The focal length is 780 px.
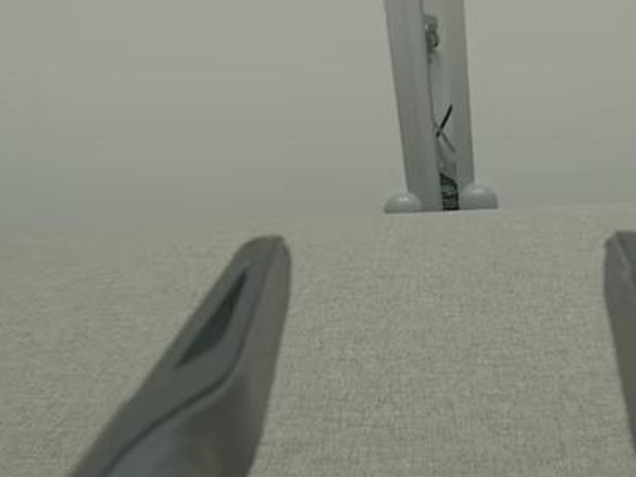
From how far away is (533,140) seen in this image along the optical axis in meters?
0.76

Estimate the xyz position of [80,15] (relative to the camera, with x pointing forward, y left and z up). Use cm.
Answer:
(76.3, 22.2, 21.1)

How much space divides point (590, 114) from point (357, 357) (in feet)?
1.58

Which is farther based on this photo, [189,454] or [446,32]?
[446,32]

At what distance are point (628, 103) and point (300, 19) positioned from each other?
0.32m

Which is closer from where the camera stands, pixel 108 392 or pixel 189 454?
pixel 189 454

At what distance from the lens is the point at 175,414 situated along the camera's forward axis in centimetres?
8.2

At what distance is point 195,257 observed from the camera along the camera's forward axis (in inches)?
18.86

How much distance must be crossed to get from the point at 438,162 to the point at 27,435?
53.5 cm

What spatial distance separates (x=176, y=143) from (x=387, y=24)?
0.25 m

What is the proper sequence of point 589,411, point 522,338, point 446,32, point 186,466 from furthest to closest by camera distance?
point 446,32 → point 522,338 → point 589,411 → point 186,466

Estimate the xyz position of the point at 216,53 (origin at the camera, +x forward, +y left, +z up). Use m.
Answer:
(0.761, 0.097, 0.178)

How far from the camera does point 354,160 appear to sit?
0.80 meters

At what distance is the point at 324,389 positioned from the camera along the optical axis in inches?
13.36

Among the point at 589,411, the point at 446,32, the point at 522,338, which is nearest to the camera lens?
the point at 589,411

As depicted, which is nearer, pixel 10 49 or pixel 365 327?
pixel 365 327

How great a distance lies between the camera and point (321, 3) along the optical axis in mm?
721

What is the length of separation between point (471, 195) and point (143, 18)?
0.36m

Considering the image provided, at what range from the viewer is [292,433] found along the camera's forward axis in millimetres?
318

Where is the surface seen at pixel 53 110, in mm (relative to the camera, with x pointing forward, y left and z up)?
(816, 261, 129)

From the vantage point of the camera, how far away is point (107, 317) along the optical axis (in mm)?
421

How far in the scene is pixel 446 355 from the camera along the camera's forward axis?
1.137 ft

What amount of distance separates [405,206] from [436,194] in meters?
0.04
